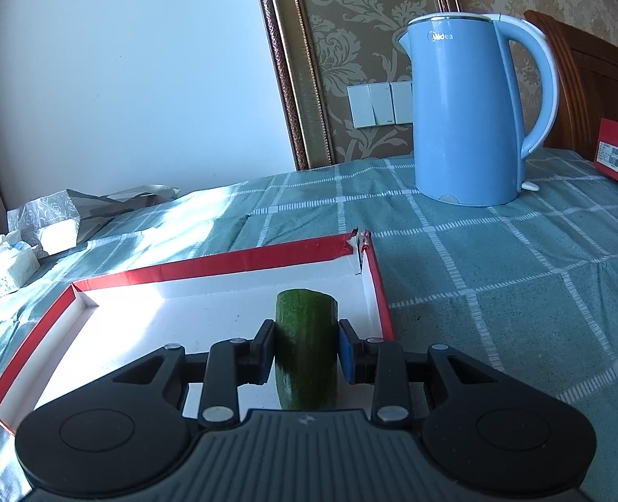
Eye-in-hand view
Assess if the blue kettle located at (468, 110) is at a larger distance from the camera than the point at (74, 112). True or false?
False
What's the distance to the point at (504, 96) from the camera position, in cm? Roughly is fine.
About 25 centimetres.
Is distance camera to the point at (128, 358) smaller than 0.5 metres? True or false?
True
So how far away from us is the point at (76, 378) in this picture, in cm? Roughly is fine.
The depth is 18 centimetres.
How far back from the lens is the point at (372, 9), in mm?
About 436 millimetres.
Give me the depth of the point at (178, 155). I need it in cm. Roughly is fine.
66 centimetres, roughly.
